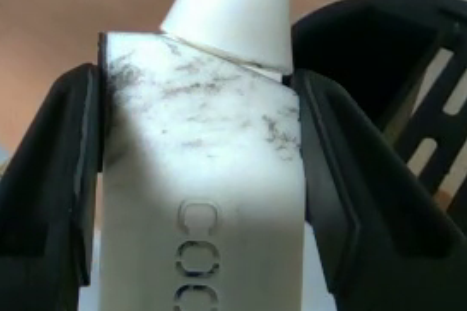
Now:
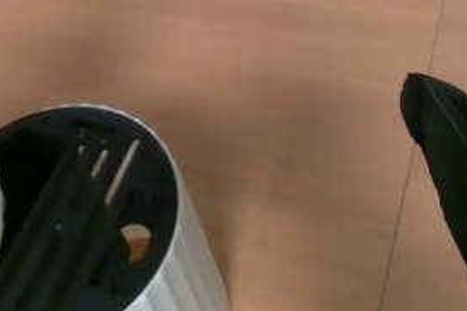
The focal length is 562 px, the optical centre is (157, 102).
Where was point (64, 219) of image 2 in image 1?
[426, 126]
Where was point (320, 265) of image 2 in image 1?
out of view
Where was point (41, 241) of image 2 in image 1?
[398, 145]
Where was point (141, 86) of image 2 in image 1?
hidden
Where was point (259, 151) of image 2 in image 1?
out of view
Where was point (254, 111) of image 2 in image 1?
out of view
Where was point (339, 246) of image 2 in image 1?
out of view
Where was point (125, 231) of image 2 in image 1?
out of view
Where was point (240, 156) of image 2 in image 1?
out of view
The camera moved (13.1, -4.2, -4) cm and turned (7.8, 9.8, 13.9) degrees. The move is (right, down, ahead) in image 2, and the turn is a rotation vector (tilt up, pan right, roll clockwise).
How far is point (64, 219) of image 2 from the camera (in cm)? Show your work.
Same point in image 1: (426, 126)
Lens distortion: small
Corrected for the turn = (426, 126) rotated by (-7.8, -9.8, -13.9) degrees = (325, 148)
Shift in x = 325 − 64 = 261 px
Pixels from centre = 325 − 157 = 168 px
Depth = (focal length × move right − pixels from centre × move ahead) / shift = (562 × 13.1 − 168 × (-4)) / 261 = (7362.2 − (-672)) / 261 = 8034.2 / 261 = 30.8 cm
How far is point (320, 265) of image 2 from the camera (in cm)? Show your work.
Same point in image 1: out of view, so can't triangulate
Estimated depth ≈ 45.9 cm
